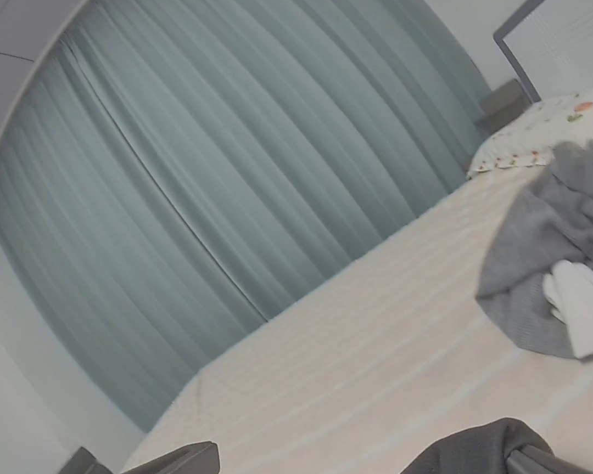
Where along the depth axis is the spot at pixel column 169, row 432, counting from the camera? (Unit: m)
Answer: I'd say 0.74 m.
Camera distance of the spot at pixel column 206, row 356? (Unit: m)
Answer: The depth is 1.69 m.
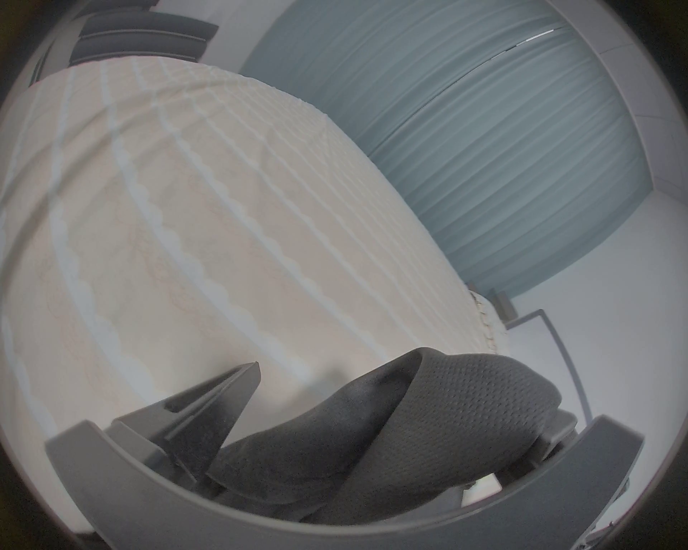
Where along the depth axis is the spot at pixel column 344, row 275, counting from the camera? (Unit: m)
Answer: I'd say 0.23 m.
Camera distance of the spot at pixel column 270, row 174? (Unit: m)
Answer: The depth is 0.23 m.
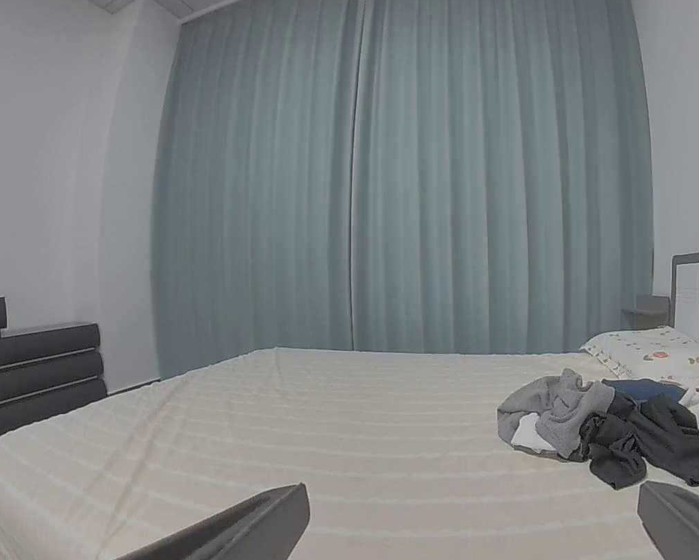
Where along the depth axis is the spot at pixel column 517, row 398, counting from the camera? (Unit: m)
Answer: I'd say 0.69 m.
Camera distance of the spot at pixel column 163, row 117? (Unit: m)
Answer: The depth is 2.75 m.
